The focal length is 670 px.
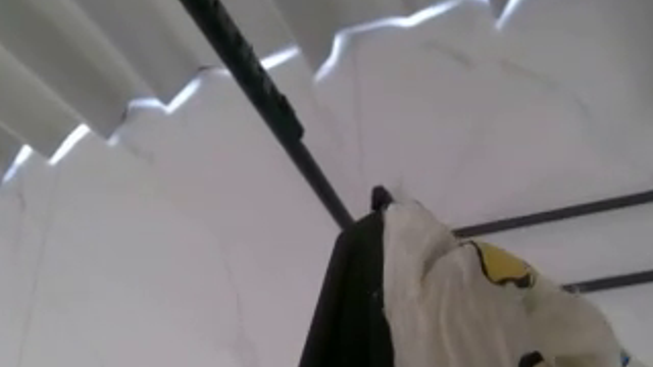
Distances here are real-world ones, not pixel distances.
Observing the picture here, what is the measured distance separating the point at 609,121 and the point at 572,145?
7.9 centimetres

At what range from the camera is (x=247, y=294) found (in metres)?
1.284

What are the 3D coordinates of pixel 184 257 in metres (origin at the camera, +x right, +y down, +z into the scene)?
(-0.296, 0.158, 1.384)

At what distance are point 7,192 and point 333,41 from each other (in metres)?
0.893

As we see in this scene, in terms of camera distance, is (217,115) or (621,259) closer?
(621,259)

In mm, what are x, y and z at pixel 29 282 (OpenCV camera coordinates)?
(-672, 225, 1491)

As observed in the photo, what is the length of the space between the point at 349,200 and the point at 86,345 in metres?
0.619

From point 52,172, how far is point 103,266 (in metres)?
0.351

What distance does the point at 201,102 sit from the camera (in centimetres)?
160.2

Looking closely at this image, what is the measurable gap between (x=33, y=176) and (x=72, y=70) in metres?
0.311

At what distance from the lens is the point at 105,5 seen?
1.433m

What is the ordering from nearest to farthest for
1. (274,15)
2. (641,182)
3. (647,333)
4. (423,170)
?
(647,333) → (641,182) → (423,170) → (274,15)

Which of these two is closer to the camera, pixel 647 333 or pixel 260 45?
pixel 647 333

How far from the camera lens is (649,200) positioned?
1107mm

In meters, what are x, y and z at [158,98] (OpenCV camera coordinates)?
(-0.408, -0.201, 1.645)

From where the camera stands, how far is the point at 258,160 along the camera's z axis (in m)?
1.455

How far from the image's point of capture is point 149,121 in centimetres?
163.0

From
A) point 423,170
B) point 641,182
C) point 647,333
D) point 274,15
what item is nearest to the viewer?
point 647,333

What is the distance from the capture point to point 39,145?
1681 mm

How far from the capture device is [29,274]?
150.5cm

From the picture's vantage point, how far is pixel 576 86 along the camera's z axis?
1.276 m

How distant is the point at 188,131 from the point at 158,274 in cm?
36.1

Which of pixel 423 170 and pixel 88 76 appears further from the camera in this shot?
pixel 88 76
